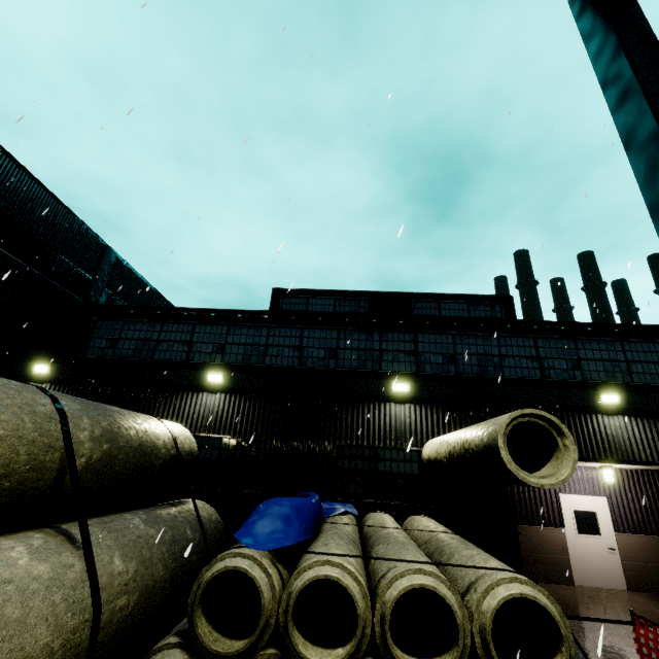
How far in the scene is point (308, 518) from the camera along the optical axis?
5.20 metres

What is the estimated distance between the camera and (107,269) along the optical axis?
838 inches

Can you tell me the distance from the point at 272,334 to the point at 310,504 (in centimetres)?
681

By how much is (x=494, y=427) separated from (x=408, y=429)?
5108 mm

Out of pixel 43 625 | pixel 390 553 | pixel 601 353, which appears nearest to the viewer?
pixel 43 625

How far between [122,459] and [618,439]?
41.0 feet

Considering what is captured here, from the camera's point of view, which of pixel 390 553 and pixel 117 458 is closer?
pixel 390 553

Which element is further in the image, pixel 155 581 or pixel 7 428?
pixel 155 581

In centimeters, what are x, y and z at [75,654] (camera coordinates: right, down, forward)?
(-258, 331, 335)

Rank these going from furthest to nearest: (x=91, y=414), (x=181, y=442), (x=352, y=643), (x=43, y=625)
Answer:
1. (x=181, y=442)
2. (x=91, y=414)
3. (x=352, y=643)
4. (x=43, y=625)

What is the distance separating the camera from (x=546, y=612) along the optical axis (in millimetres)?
3732

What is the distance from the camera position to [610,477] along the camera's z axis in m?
9.70

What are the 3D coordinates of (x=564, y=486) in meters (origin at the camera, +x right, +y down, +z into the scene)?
(7.76, 5.18, 10.87)

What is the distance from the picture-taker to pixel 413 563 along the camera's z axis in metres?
4.09

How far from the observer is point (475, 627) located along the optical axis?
367 cm

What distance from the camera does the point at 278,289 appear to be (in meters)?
15.5

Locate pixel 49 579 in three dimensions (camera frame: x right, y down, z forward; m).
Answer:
(-2.87, 2.56, 3.38)

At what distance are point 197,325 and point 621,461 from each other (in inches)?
528

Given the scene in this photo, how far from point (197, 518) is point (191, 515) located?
17 cm

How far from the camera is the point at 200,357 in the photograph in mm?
11281

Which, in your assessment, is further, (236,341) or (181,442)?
(236,341)

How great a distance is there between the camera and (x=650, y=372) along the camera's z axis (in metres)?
10.3

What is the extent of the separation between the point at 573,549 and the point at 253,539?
11.1m
